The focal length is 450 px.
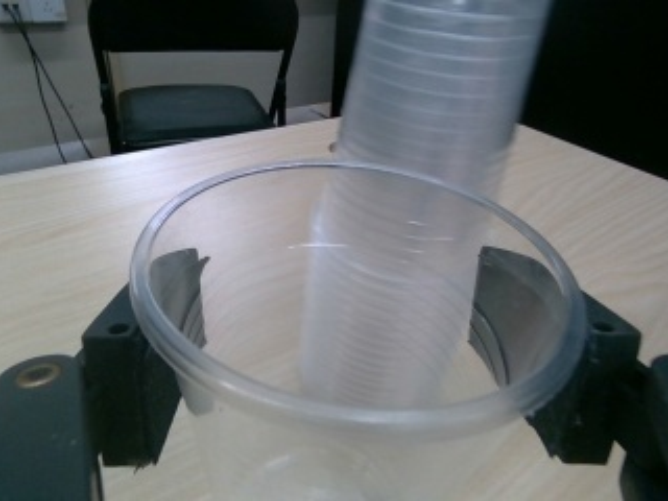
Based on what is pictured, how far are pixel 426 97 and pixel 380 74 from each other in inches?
0.61

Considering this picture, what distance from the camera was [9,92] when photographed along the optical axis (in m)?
1.14

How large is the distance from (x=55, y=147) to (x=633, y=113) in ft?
4.71

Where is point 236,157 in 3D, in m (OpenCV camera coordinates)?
(-0.093, -0.088, 0.425)

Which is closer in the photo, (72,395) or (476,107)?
(72,395)

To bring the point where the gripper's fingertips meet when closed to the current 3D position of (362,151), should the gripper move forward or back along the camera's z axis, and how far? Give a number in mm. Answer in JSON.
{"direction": "forward", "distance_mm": 19}

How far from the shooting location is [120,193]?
13.82 inches

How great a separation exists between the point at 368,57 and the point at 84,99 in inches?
54.50

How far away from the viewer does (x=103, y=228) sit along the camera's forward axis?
310 mm

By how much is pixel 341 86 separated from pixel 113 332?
1.49 metres

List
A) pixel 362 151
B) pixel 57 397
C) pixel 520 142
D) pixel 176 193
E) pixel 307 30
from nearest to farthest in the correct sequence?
pixel 57 397 < pixel 362 151 < pixel 176 193 < pixel 520 142 < pixel 307 30

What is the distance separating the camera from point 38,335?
0.23m

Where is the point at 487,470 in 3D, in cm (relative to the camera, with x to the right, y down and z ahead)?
(6.5, 9.5, 20.0)

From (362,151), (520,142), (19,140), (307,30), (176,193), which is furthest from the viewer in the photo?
(307,30)

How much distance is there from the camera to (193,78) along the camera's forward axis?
1402mm

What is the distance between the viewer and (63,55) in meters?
1.17

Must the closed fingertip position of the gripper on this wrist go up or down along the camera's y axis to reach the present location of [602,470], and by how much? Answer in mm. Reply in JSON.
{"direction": "down", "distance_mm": 89}

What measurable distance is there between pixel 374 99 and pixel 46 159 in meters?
1.45

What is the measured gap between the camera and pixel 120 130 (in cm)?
103.0

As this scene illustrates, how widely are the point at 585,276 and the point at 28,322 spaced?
35.4cm

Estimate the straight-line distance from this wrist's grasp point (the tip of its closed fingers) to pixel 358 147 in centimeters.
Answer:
4.3

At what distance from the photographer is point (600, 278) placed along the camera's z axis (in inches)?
12.92

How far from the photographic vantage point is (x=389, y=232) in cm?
14.0

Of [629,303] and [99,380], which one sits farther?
[629,303]

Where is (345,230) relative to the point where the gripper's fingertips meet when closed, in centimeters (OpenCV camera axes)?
(0.4, -1.4, 3.3)

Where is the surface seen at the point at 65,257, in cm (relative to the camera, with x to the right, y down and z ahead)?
(-17.4, 0.5, 27.9)

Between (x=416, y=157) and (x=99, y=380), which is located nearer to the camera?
(x=99, y=380)
